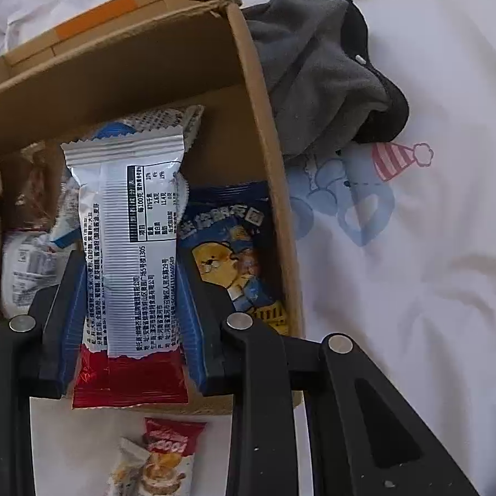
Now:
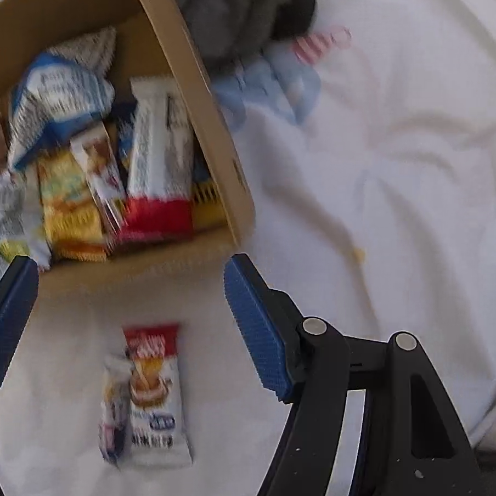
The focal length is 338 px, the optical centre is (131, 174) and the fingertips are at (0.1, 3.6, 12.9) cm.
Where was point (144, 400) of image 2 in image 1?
[154, 486]
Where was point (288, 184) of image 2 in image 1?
[341, 309]
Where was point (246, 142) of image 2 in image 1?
[308, 254]
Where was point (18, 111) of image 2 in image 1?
[72, 185]
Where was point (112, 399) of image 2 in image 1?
[122, 480]
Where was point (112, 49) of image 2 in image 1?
[196, 130]
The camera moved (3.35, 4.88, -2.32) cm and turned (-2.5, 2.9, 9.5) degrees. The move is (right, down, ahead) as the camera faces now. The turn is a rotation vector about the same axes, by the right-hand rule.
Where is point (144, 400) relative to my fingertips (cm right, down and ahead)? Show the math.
Match in image 1: (154, 486)
Lens distortion: too large to triangulate
Estimated depth ≈ 18.6 cm
Right of the camera ≈ 0.9 cm
Down from the camera ≈ 14.8 cm
From the fingertips = (right, down, depth) - fingertips = (0.9, 14.8, 18.6) - (0.1, 3.6, 12.9) = (0.8, 11.2, 5.7) cm
Would the fingertips close on that exact spot? no
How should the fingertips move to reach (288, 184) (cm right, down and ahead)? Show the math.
Match in image 1: (341, 309)
Lens distortion: too large to triangulate
Estimated depth ≈ 20.6 cm
Right of the camera ≈ 10.4 cm
Down from the camera ≈ 0.7 cm
From the fingertips = (right, down, depth) - fingertips = (10.4, 0.7, 20.6) - (0.1, 3.6, 12.9) = (10.3, -2.9, 7.7) cm
Would the fingertips close on that exact spot? no
